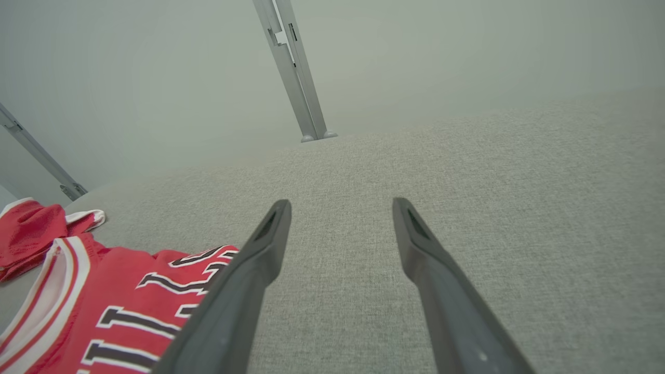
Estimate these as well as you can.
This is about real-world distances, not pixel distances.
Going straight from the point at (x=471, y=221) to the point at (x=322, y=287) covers 4.7 in.
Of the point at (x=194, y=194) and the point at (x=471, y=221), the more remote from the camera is the point at (x=194, y=194).
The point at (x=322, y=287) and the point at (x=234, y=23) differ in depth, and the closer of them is the point at (x=322, y=287).
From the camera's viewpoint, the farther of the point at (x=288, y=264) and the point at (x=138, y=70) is the point at (x=138, y=70).
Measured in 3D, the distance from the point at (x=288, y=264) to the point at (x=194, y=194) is 8.0 in.
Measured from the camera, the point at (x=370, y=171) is 10.7 in away.
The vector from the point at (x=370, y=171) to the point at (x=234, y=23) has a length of 20.4 in.
